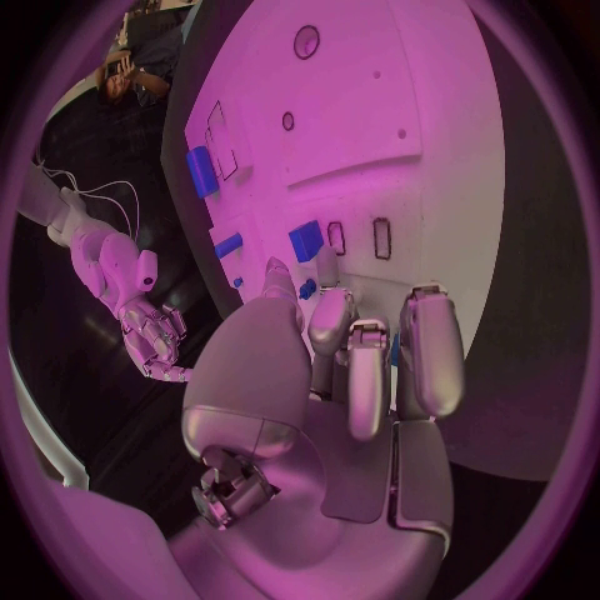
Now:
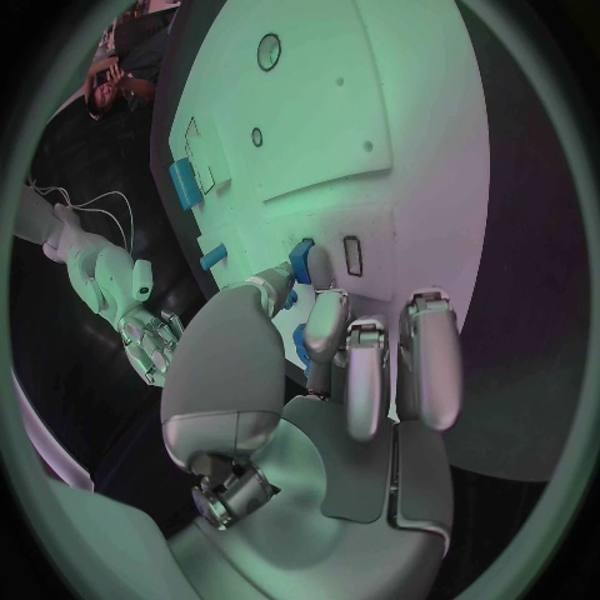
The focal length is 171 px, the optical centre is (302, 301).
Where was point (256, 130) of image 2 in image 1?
[288, 114]
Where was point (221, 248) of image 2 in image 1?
[237, 237]
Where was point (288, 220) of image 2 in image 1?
[315, 204]
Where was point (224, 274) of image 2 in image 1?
[238, 264]
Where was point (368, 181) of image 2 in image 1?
[398, 167]
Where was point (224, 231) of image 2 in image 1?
[241, 220]
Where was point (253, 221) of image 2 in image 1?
[274, 208]
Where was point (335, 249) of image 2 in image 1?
[364, 232]
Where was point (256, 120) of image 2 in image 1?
[289, 105]
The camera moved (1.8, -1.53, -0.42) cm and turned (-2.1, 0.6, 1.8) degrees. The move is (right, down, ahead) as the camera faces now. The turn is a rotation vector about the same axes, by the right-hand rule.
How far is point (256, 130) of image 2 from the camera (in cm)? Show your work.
Match in image 1: (288, 114)
Lens distortion: too large to triangulate
Estimated depth ≈ 10.0 cm
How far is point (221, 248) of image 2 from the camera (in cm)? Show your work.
Match in image 1: (237, 237)
Lens distortion: too large to triangulate
Estimated depth ≈ 20.6 cm
